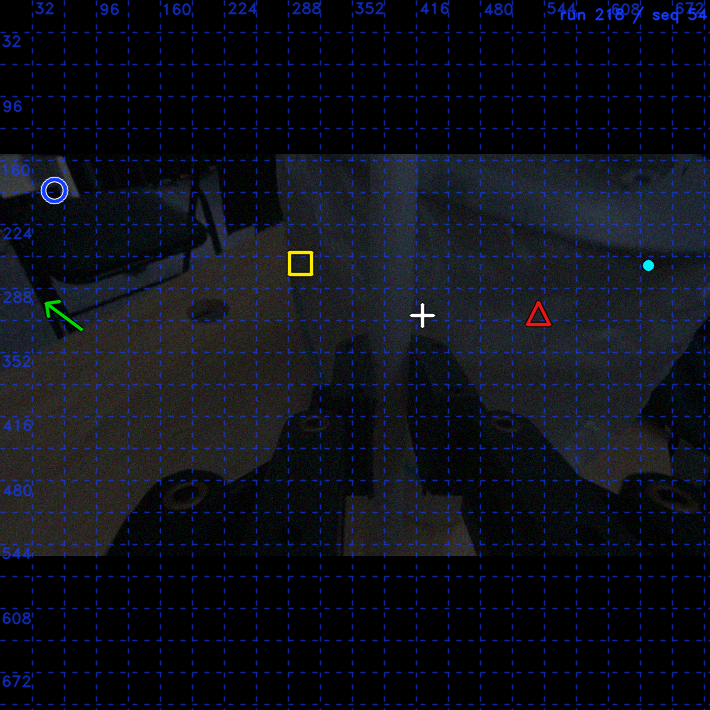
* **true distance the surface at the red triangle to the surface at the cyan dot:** 3.4cm.
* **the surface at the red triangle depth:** 12.5cm.
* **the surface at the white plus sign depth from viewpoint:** 13.3cm.
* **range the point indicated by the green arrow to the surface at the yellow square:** 112.4cm.
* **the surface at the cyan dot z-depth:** 11.2cm.
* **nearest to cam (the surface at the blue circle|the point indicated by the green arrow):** The point indicated by the green arrow.
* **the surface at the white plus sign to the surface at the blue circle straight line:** 195.9cm.
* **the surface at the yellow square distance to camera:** 17.4cm.
